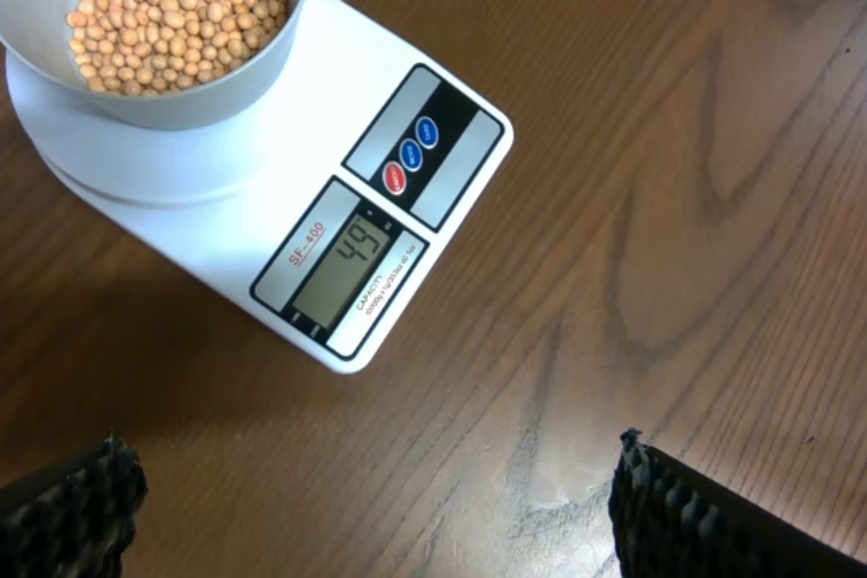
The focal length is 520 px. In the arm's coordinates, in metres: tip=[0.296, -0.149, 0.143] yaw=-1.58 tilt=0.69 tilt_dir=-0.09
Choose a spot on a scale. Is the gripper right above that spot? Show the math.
Scale: at (304, 199)
Going straight down, the gripper lands at: (359, 436)
Offset right in the image ≈ -0.028 m
Offset up in the image ≈ 0.104 m
Image right, in the arm's axes = (cos(yaw), sin(yaw)) = (cos(-1.58), sin(-1.58)) = (-0.009, -1.000)
Image up, in the arm's axes = (-sin(yaw), cos(yaw)) = (1.000, -0.009)
Move = offset right × image right + offset up × image up = -0.028 × (-0.009, -1.000) + 0.104 × (1.000, -0.009) = (0.104, 0.027) m
New position = tip + move = (0.296, -0.149) + (0.104, 0.027) = (0.400, -0.122) m
Length of the move = √(0.104² + 0.027²) = 0.107 m
Lined up (within 0.02 m)? 0.107 ≥ 0.02, so no
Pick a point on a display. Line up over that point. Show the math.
Display: at (354, 256)
Going straight down, the gripper lands at: (359, 436)
Offset right in the image ≈ -0.005 m
Offset up in the image ≈ 0.079 m
Image right, in the arm's axes = (cos(yaw), sin(yaw)) = (cos(-1.58), sin(-1.58)) = (-0.009, -1.000)
Image up, in the arm's axes = (-sin(yaw), cos(yaw)) = (1.000, -0.009)
Move = offset right × image right + offset up × image up = -0.005 × (-0.009, -1.000) + 0.079 × (1.000, -0.009) = (0.079, 0.004) m
New position = tip + move = (0.296, -0.149) + (0.079, 0.004) = (0.375, -0.145) m
Length of the move = √(0.079² + 0.004²) = 0.079 m
Already lined up (within 0.02 m)? 0.079 ≥ 0.02, so no
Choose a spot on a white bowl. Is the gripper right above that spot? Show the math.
White bowl: at (29, 26)
Going straight down, the gripper lands at: (359, 436)
Offset right in the image ≈ -0.125 m
Offset up in the image ≈ 0.146 m
Image right, in the arm's axes = (cos(yaw), sin(yaw)) = (cos(-1.58), sin(-1.58)) = (-0.009, -1.000)
Image up, in the arm's axes = (-sin(yaw), cos(yaw)) = (1.000, -0.009)
Move = offset right × image right + offset up × image up = -0.125 × (-0.009, -1.000) + 0.146 × (1.000, -0.009) = (0.147, 0.124) m
New position = tip + move = (0.296, -0.149) + (0.147, 0.124) = (0.443, -0.025) m
Length of the move = √(0.147² + 0.124²) = 0.192 m
Lined up (within 0.02 m)? 0.192 ≥ 0.02, so no
